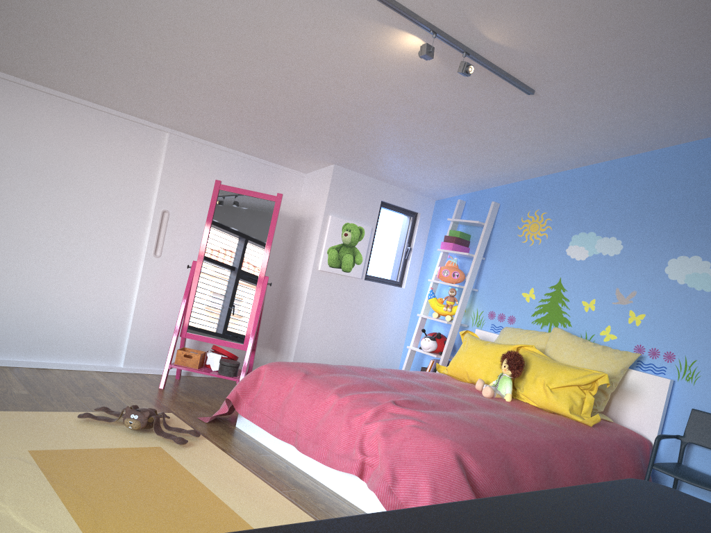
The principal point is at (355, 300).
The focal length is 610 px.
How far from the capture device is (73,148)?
156 inches

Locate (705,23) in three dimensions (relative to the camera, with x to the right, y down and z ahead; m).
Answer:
(1.56, -1.23, 2.74)

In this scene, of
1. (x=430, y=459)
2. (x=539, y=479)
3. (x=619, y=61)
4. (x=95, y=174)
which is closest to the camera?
(x=430, y=459)

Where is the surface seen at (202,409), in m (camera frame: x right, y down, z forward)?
(-0.96, 0.69, 3.87)

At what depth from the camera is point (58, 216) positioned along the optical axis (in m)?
3.97

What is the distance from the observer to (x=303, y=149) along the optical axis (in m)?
4.55

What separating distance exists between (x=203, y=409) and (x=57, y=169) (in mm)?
1789

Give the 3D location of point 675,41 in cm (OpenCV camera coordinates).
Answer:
(150, -122, 289)

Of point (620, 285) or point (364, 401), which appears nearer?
point (364, 401)

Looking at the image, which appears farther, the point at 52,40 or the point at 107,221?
the point at 107,221

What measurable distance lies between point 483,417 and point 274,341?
7.92 ft

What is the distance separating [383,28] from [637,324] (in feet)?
8.41

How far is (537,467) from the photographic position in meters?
2.91

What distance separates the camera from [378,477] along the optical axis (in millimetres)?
2542

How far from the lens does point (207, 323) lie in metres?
4.32

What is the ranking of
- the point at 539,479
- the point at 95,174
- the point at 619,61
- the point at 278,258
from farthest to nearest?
the point at 278,258
the point at 95,174
the point at 619,61
the point at 539,479

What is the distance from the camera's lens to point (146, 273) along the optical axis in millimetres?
4383

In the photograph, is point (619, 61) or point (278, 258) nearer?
point (619, 61)

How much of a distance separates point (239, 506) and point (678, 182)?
11.2ft

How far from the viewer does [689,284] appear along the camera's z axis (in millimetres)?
3894

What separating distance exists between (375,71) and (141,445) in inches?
90.2

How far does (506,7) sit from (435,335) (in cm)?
284

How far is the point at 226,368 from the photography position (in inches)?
166
